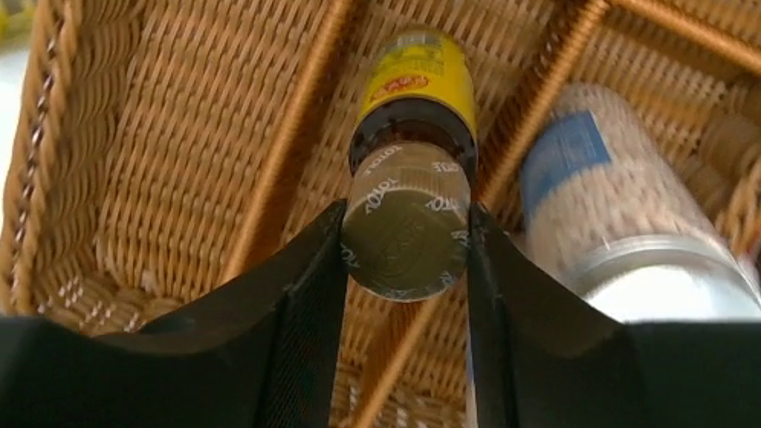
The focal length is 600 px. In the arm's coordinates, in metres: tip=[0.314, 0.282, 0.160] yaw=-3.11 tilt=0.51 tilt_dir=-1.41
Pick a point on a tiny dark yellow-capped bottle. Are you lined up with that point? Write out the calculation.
Tiny dark yellow-capped bottle: at (411, 150)
Going straight down, the gripper lands at: (408, 214)
Gap right in the picture ≈ 0.001 m
Gap up in the picture ≈ 0.016 m
Picture right, in the arm's axes = (cos(yaw), sin(yaw)) = (cos(-3.11), sin(-3.11)) = (-1.000, -0.032)
Picture up, in the arm's axes = (-sin(yaw), cos(yaw)) = (0.032, -1.000)
Move = gap right × picture right + gap up × picture up = 0.001 × (-1.000, -0.032) + 0.016 × (0.032, -1.000) = (0.000, -0.016) m
New position = tip + move = (0.314, 0.282) + (0.000, -0.016) = (0.314, 0.266) m
Length of the move = √(0.000² + (-0.016)²) = 0.016 m
Lined up (within 0.02 m)? 0.016 < 0.02, so yes
